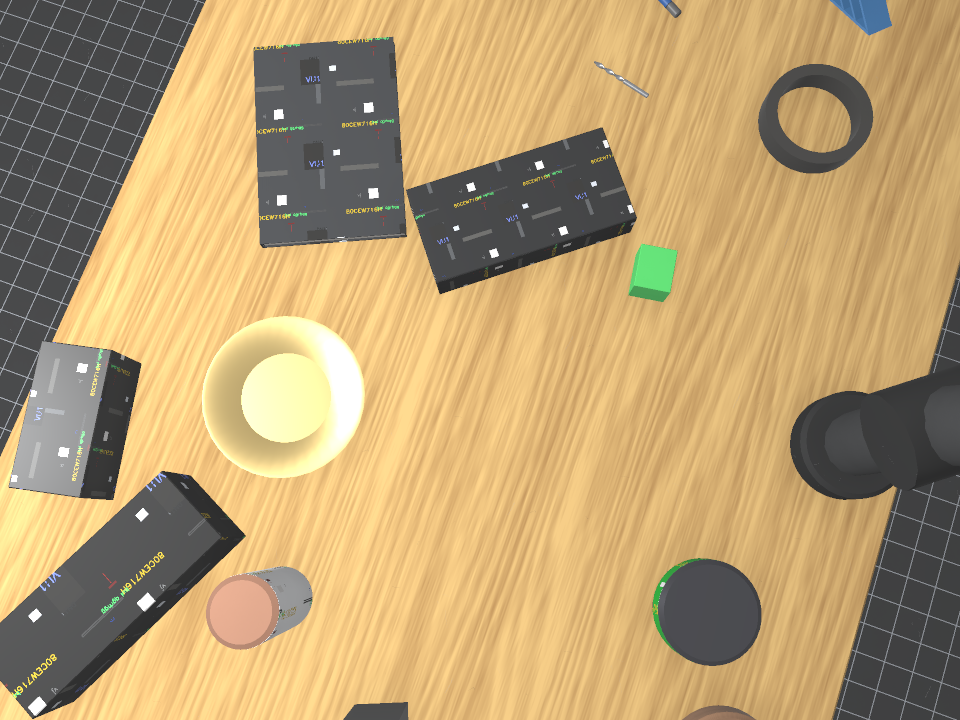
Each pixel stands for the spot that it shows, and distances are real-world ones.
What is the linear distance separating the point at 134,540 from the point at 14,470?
0.119 m

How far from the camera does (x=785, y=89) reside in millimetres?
844

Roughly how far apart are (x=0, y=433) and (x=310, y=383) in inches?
35.90

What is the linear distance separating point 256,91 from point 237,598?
18.55 inches

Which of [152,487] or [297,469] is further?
[297,469]

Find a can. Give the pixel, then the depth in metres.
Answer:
(707, 611), 0.748 metres

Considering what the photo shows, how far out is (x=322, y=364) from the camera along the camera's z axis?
818mm

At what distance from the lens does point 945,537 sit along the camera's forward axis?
1.428m

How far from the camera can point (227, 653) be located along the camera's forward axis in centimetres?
78.1

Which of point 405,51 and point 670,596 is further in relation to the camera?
point 405,51

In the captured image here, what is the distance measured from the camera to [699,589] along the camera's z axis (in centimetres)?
75.1

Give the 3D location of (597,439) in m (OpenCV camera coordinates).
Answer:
(0.104, 0.070, 0.809)

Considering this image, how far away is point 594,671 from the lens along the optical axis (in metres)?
0.774

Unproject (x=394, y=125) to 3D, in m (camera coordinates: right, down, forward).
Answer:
(-0.080, -0.219, 0.852)

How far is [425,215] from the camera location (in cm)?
80.4

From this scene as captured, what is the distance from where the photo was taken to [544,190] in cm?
80.7

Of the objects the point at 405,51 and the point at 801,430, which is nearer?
the point at 801,430

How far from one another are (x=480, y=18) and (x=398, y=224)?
0.225 m
